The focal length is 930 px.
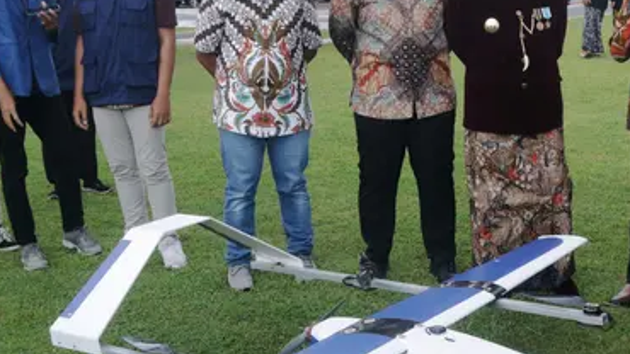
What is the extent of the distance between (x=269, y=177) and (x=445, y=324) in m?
4.98

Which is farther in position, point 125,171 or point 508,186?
point 125,171

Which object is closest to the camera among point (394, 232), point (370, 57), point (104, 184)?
point (370, 57)

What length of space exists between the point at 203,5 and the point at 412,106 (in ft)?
4.64

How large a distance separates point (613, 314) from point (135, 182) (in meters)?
3.16

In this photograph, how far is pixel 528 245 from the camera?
15.0 ft

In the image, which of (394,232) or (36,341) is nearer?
(36,341)

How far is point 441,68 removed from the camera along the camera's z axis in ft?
17.4

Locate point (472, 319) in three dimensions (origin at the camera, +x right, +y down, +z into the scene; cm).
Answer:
(85, 77, 493)

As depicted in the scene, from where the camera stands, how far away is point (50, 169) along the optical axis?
7442 millimetres

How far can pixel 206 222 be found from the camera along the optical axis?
4559mm

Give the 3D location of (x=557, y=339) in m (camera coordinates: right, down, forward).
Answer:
(1.23, 0.83, 4.59)

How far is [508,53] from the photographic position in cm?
484

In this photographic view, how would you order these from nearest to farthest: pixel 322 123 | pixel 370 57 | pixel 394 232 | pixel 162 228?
pixel 162 228 < pixel 370 57 < pixel 394 232 < pixel 322 123

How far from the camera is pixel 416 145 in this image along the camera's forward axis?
5.36m

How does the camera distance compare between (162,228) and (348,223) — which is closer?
(162,228)

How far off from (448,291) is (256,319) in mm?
1417

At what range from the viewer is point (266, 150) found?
246 inches

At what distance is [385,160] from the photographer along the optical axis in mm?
5415

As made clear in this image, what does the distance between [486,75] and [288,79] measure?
4.00 feet

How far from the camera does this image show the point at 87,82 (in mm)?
5973

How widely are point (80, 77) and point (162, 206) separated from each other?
962 mm

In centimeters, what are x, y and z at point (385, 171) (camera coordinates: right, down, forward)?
(42, -3, 545)
